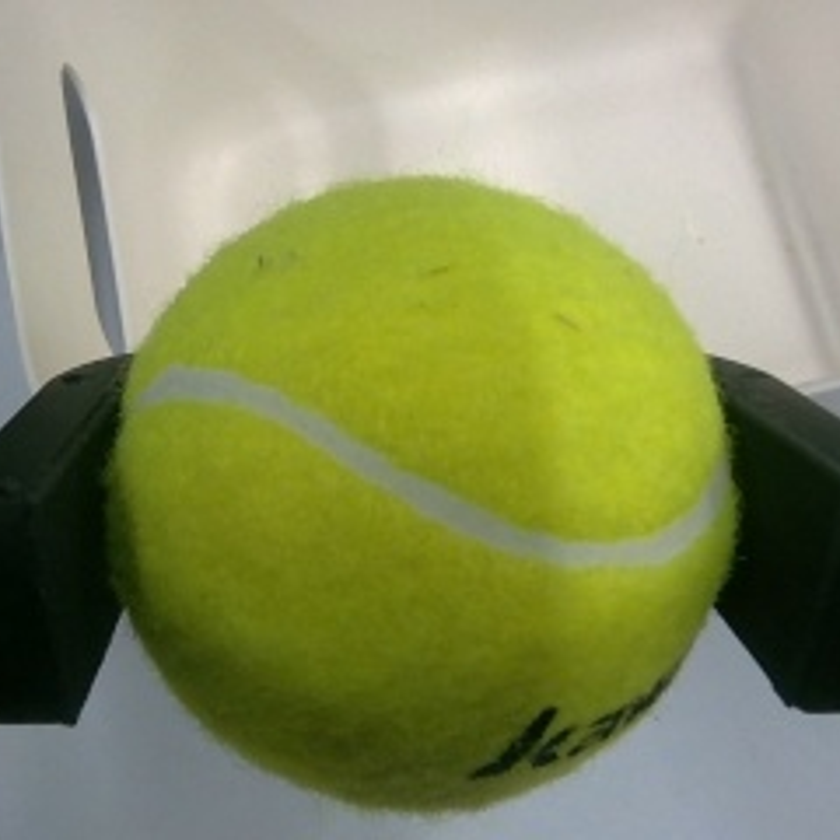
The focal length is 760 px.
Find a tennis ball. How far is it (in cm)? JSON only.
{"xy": [425, 512], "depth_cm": 6.7}
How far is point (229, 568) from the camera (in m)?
0.072
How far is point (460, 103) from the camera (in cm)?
29.6
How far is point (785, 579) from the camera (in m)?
0.081
